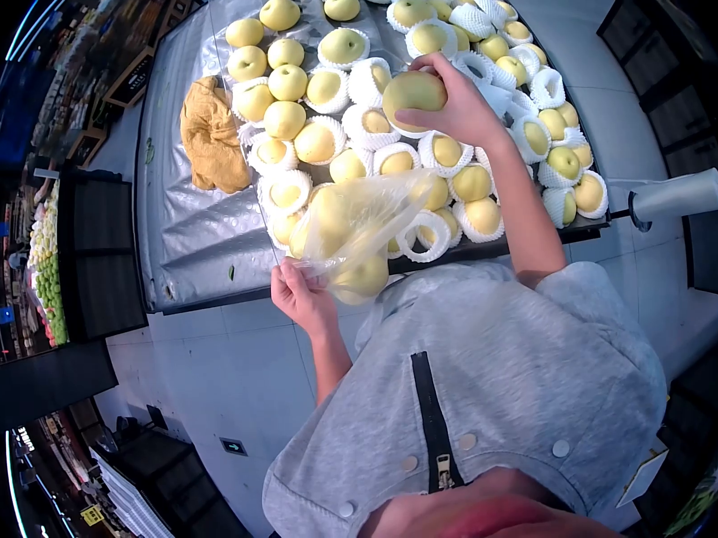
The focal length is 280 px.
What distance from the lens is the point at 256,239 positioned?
0.706 meters

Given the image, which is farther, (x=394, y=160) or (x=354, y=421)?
(x=394, y=160)

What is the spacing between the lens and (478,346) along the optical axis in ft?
0.841

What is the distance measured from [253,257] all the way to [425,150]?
1.727 ft

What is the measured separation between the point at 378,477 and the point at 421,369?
117mm

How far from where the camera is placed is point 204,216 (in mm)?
689

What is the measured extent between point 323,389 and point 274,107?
518 mm

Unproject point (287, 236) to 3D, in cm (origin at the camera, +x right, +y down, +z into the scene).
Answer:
(-15.6, -7.2, 58.7)

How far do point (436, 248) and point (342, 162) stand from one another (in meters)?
0.248

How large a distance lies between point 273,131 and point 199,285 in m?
0.569

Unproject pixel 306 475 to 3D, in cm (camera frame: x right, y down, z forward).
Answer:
(-5.1, 19.9, 20.9)

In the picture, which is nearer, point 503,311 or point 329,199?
point 503,311

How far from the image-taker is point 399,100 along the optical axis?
274 millimetres

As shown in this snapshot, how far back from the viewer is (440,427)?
0.195m

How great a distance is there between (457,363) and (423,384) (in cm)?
4.4

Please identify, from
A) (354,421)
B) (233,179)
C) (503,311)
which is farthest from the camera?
(233,179)

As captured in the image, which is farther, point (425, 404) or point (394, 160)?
point (394, 160)

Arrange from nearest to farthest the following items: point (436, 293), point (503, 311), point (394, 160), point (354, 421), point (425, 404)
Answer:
point (425, 404) < point (354, 421) < point (503, 311) < point (436, 293) < point (394, 160)

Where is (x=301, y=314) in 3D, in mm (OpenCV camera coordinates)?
(-73, 58, 342)

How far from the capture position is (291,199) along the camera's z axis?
548 millimetres

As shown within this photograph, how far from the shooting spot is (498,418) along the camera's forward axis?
175 mm

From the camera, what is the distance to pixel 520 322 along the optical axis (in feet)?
0.801

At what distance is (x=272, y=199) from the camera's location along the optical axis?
0.557 meters
